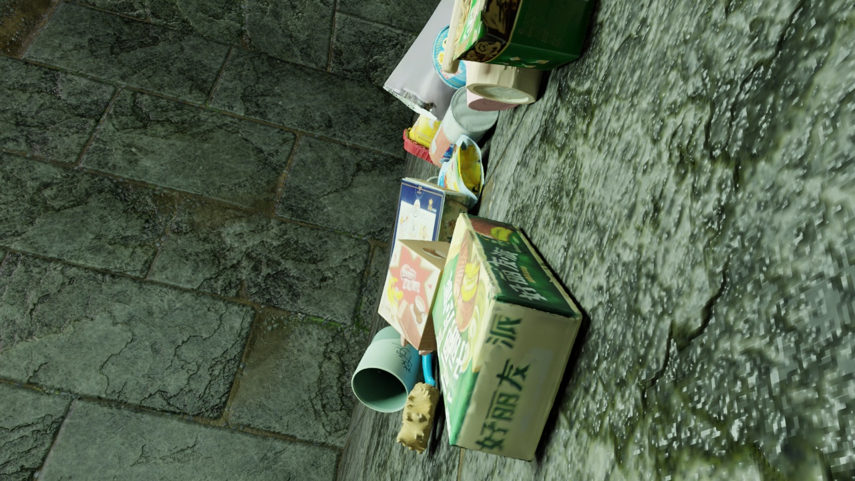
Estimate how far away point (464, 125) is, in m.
0.939
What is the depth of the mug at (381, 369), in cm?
88.7
